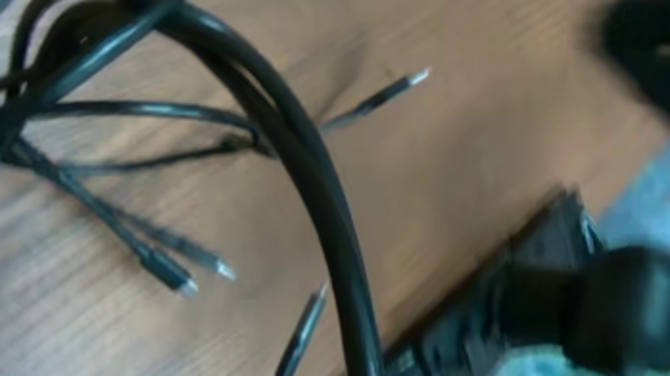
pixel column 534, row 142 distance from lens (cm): 55.0
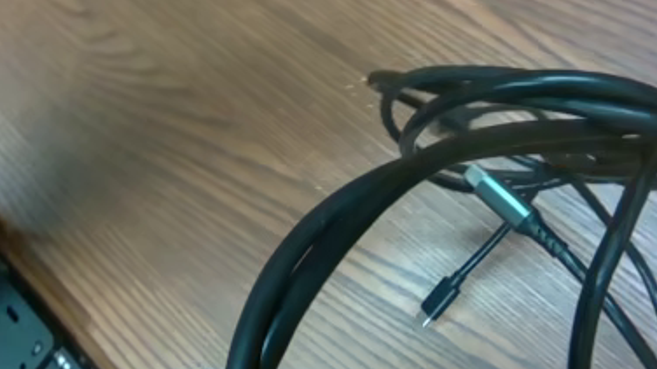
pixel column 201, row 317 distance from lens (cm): 39.2
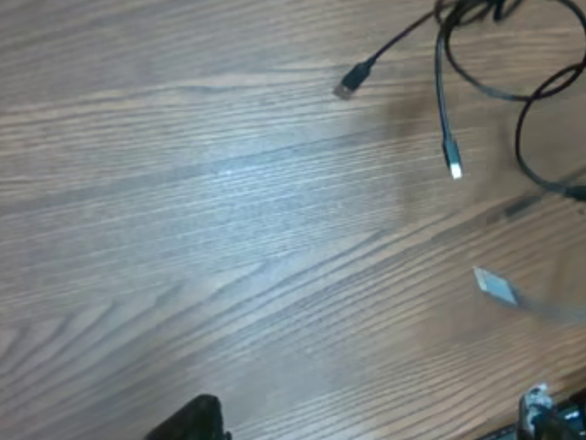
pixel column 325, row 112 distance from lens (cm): 50.3
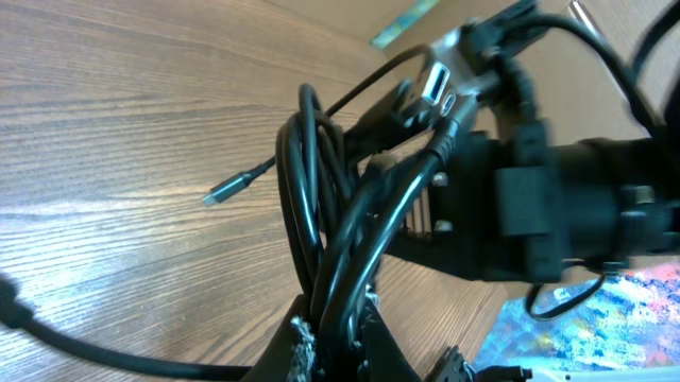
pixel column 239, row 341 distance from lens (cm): 35.2
